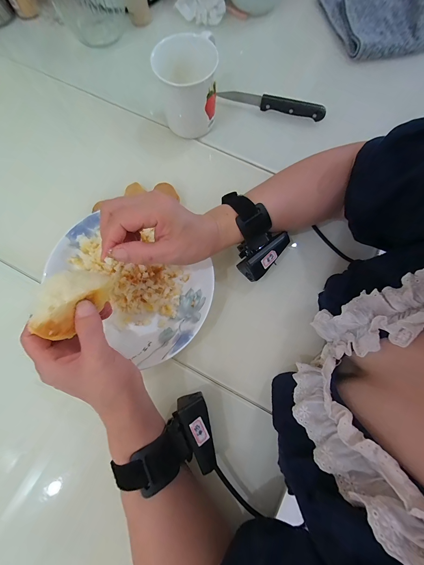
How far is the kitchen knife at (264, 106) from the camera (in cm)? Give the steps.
Edge pixels: (216, 93), (325, 114)
Real span parallel to the image plane ≈ 17.3 cm
Span in pixels = sqrt((325 - 216)^2 + (114 - 93)^2) = 111 px
Focal length ≈ 230 px
Distance from the camera = focal length * real span / span in pixels = 230 * 17.3 / 111 = 35.8 cm
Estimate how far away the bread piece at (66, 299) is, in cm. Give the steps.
Edge pixels: (35, 301), (108, 301)
Real span parallel to the image plane ≈ 6.1 cm
Span in pixels = 108 - 35 = 73 px
Distance from the camera = focal length * real span / span in pixels = 230 * 6.1 / 73 = 19.2 cm
